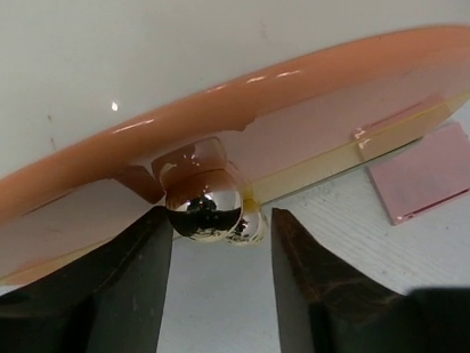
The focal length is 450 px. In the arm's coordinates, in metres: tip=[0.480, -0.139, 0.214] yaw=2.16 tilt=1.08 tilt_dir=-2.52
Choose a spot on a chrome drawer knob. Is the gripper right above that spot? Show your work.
Chrome drawer knob: at (205, 209)
Where the gripper would land: (220, 218)
Error right in the image ≈ -0.002 m
Error up in the image ≈ 0.000 m
Image right, in the arm's axes = (cos(yaw), sin(yaw)) = (cos(2.16), sin(2.16)) = (-0.556, 0.831)
Image up, in the arm's axes = (-sin(yaw), cos(yaw)) = (-0.831, -0.556)
Move = error right × image right + error up × image up = -0.002 × (-0.556, 0.831) + 0.000 × (-0.831, -0.556) = (0.001, -0.002) m
Goal = tip + move = (0.480, -0.139) + (0.001, -0.002) = (0.481, -0.141) m
Length of the move = √(0.001² + (-0.002)²) = 0.002 m
Lined up (within 0.02 m)? 0.002 < 0.02, so yes
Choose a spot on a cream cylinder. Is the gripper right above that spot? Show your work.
Cream cylinder: at (165, 15)
Where the gripper would land: (220, 218)
Error right in the image ≈ -0.007 m
Error up in the image ≈ 0.040 m
Image right, in the arm's axes = (cos(yaw), sin(yaw)) = (cos(2.16), sin(2.16)) = (-0.556, 0.831)
Image up, in the arm's axes = (-sin(yaw), cos(yaw)) = (-0.831, -0.556)
Move = error right × image right + error up × image up = -0.007 × (-0.556, 0.831) + 0.040 × (-0.831, -0.556) = (-0.029, -0.028) m
Goal = tip + move = (0.480, -0.139) + (-0.029, -0.028) = (0.451, -0.167) m
Length of the move = √((-0.029)² + (-0.028)²) = 0.040 m
Lined up (within 0.02 m)? 0.040 ≥ 0.02, so no
